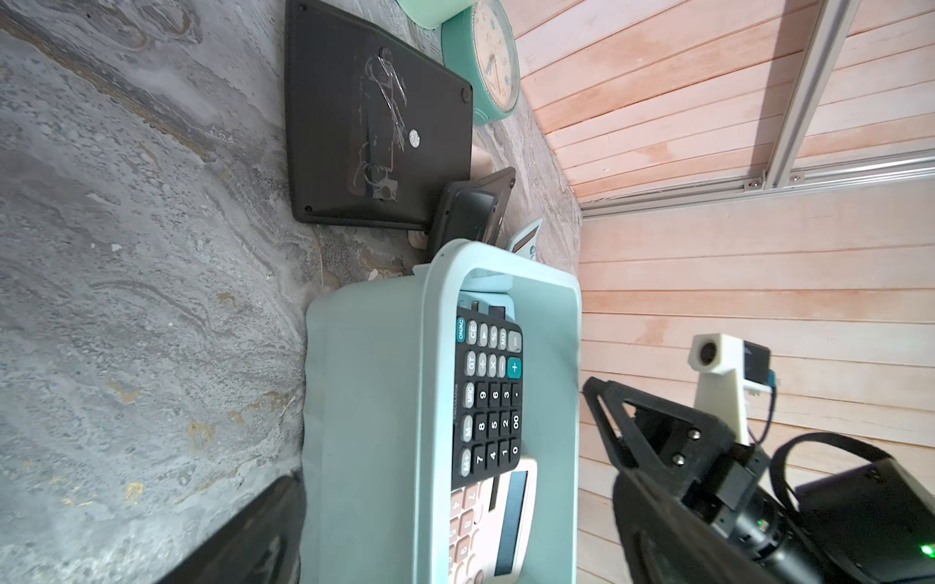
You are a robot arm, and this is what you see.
the green clock lateral position vs fingertips (centimeters; count right as positive): +2
jaw tips to the green clock forward along the gripper's pointing direction (centimeters): 36
the black calculator ahead of fingertips along the gripper's pointing direction (centimeters): 13
the black calculator left/right of gripper: right
